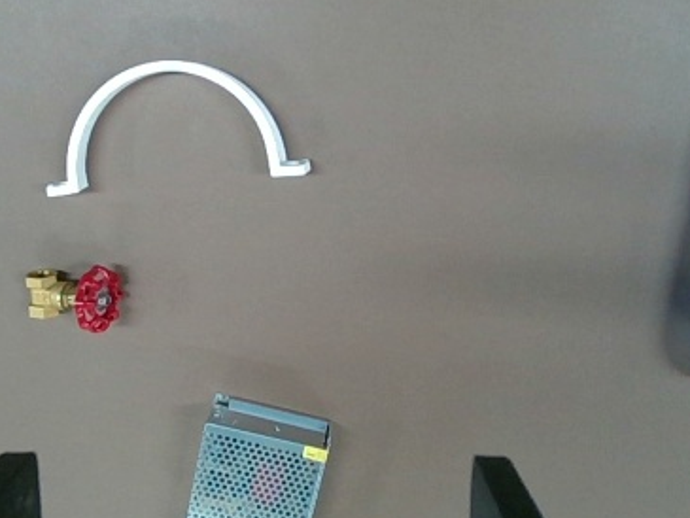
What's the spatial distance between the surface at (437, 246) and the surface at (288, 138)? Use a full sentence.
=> A string stretched from the surface at (437, 246) to the surface at (288, 138) would measure 14 cm.
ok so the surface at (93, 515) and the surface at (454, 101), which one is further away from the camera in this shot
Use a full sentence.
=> Of the two, the surface at (93, 515) and the surface at (454, 101), the farther is the surface at (93, 515).
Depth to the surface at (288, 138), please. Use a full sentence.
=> The surface at (288, 138) is at a depth of 55 cm.
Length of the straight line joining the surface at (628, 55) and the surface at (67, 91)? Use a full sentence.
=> The surface at (67, 91) lies at a distance from the surface at (628, 55) of about 42 cm.
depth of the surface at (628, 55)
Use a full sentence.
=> The distance from the camera to the surface at (628, 55) comes out to 53 cm.
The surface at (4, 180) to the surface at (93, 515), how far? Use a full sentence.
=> The vector from the surface at (4, 180) to the surface at (93, 515) has a length of 30 cm.
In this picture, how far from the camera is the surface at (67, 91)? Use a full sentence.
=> The camera sees the surface at (67, 91) at a depth of 54 cm.
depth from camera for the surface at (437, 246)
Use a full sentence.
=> The distance from the camera to the surface at (437, 246) is 57 cm.
